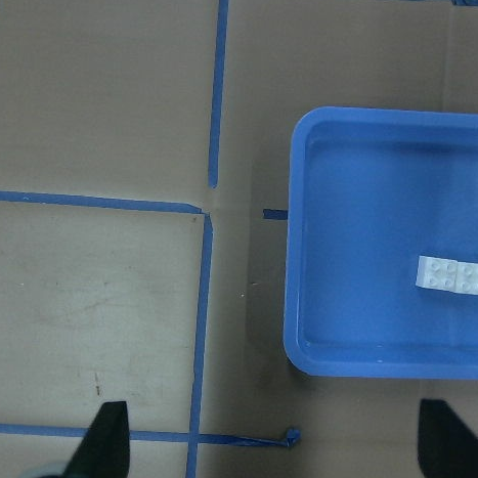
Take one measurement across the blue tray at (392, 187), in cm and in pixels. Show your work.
Physical span ≈ 26.6 cm
Edge pixels: (423, 376), (429, 112)
Span in the image = sqrt((429 - 423)^2 + (376 - 112)^2) = 264 px
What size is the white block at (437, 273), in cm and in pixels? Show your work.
Physical span ≈ 3.8 cm
Edge pixels: (418, 271), (455, 275)
Span in the image = sqrt((455 - 418)^2 + (275 - 271)^2) = 37 px
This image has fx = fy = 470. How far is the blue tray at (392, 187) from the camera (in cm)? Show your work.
Depth = focal length * physical span / span in the image = 470 * 26.6 / 264 = 47.4 cm
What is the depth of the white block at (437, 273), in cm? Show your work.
Depth = focal length * physical span / span in the image = 470 * 3.8 / 37 = 48.3 cm
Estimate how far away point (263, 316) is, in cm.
50.4
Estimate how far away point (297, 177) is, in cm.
47.1
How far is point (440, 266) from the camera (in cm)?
48.9
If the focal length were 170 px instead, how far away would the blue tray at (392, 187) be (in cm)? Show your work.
Depth = focal length * physical span / span in the image = 170 * 26.6 / 264 = 17.1 cm
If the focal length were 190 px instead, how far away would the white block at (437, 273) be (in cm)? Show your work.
Depth = focal length * physical span / span in the image = 190 * 3.8 / 37 = 19.5 cm
